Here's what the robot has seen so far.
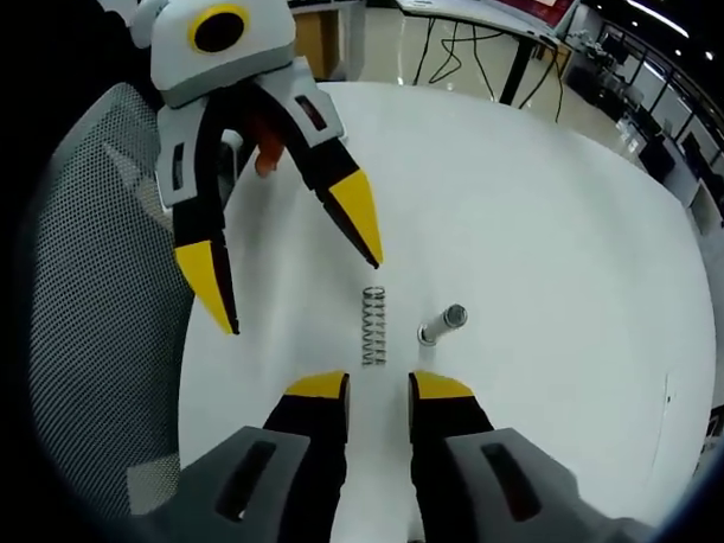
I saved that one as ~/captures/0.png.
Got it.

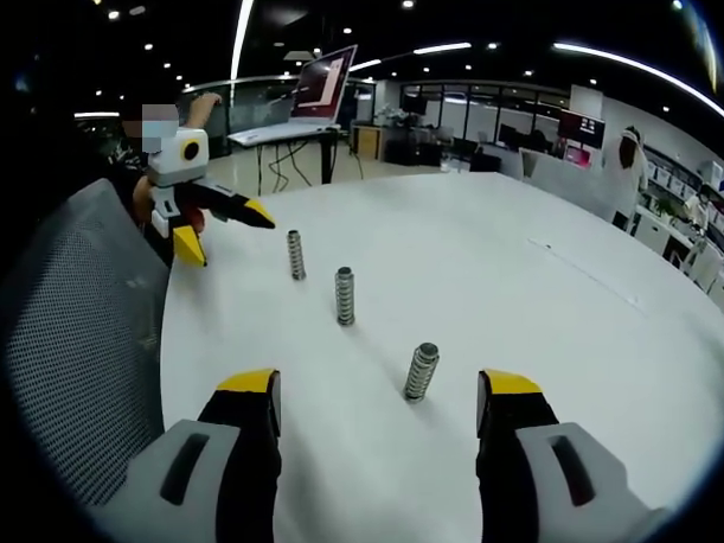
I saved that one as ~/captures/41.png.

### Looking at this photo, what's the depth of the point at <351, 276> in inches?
8.0 inches

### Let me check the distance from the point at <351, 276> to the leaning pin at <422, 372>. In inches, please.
3.7 inches

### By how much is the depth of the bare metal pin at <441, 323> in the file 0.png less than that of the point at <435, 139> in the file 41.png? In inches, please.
162.7 inches

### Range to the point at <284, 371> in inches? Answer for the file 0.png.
6.1 inches

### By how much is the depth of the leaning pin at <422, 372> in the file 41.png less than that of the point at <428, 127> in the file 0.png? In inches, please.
4.4 inches

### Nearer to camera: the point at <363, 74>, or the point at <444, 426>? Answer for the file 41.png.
the point at <444, 426>

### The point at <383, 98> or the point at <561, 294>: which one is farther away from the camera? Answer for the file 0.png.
the point at <383, 98>

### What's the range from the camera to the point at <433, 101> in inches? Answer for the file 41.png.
181.1 inches

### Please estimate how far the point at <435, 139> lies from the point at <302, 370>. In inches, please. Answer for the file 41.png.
199.4 inches

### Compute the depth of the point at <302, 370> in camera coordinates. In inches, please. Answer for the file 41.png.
7.4 inches

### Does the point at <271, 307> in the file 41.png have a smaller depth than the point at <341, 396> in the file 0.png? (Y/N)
N

